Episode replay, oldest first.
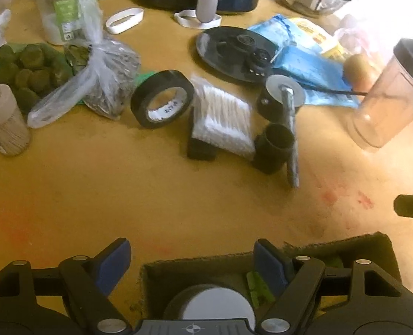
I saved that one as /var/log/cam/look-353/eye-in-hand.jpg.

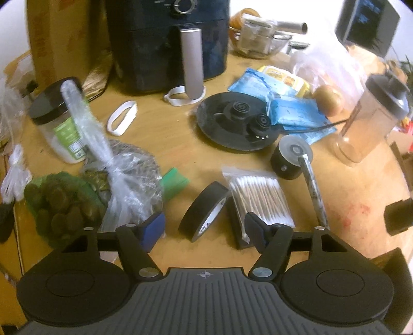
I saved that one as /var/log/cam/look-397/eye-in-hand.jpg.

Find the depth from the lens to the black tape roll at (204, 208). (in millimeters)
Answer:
160
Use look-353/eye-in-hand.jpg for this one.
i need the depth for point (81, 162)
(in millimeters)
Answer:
232
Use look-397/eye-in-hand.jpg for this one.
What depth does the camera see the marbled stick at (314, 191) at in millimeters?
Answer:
189
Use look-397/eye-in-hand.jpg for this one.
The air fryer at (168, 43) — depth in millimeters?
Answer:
236
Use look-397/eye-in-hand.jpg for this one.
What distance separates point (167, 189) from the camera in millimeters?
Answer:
219
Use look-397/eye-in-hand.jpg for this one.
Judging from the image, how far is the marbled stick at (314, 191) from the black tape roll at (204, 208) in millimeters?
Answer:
127
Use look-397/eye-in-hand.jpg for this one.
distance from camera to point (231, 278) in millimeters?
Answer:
60
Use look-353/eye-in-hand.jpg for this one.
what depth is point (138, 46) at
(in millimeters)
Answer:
327
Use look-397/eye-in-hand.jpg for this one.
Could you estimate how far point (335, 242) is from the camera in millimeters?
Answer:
75
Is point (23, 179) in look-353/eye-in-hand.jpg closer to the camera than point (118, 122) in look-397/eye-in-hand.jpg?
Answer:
Yes.
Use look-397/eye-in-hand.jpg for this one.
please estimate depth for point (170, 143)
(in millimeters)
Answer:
256
